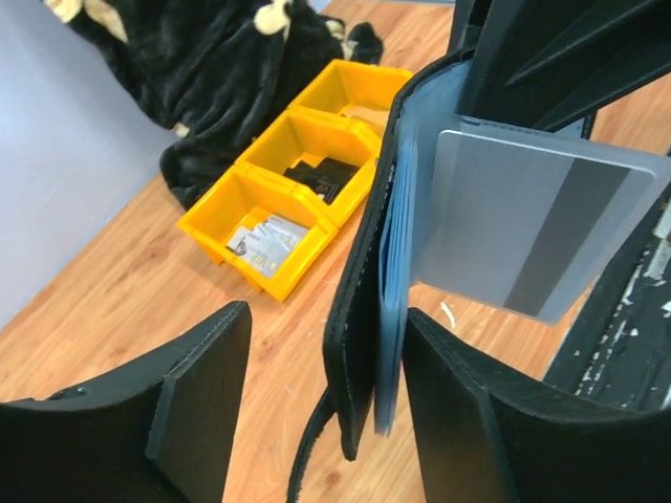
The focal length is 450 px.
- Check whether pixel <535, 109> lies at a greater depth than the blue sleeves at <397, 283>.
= Yes
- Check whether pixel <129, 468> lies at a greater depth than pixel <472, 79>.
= No
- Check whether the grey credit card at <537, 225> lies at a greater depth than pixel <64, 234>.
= No
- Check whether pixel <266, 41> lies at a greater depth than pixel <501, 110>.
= Yes
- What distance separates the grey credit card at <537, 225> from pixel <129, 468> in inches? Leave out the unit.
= 4.2
